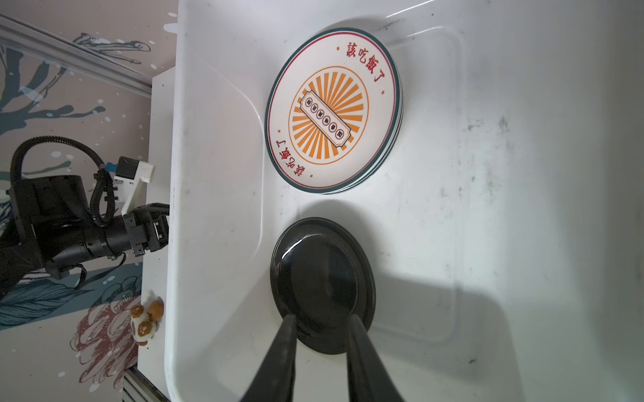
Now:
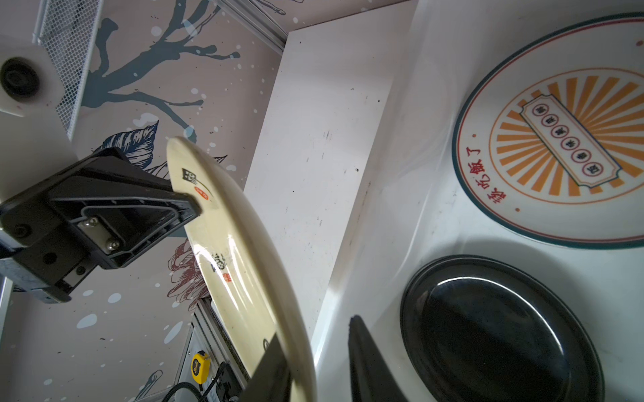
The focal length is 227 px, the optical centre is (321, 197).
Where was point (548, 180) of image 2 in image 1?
[322, 149]
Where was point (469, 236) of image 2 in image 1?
[302, 207]
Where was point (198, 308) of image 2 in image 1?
[126, 381]
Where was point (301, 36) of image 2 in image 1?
[162, 79]
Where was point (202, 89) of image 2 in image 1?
[65, 151]
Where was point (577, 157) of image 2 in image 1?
[331, 128]
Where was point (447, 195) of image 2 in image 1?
[282, 181]
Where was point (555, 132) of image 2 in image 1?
[318, 115]
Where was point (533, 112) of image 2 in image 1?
[306, 105]
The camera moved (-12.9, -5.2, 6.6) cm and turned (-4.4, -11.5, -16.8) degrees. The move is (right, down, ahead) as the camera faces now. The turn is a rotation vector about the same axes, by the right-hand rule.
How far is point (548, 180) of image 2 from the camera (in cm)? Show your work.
Same point in image 1: (322, 149)
Lens distortion: small
Without the rotation = (322, 149) rotated by (4.4, 11.5, 16.8) degrees = (385, 138)
Shift in x = 385 − 548 = -163 px
Pixels from centre = 385 − 321 = 64 px
Depth = (focal length × move right − pixels from centre × move ahead) / shift = (227 × (-12.9) − 64 × 6.6) / (-163) = (-2928.3 − 422.4) / (-163) = -3350.7 / (-163) = 20.6 cm
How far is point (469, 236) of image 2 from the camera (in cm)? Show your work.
Same point in image 1: (302, 207)
Lens distortion: small
Without the rotation = (302, 207) rotated by (4.4, 11.5, 16.8) degrees = (348, 190)
Shift in x = 348 − 469 = -121 px
Pixels from centre = 348 − 321 = 27 px
Depth = (focal length × move right − pixels from centre × move ahead) / shift = (227 × (-12.9) − 27 × 6.6) / (-121) = (-2928.3 − 178.2) / (-121) = -3106.5 / (-121) = 25.7 cm
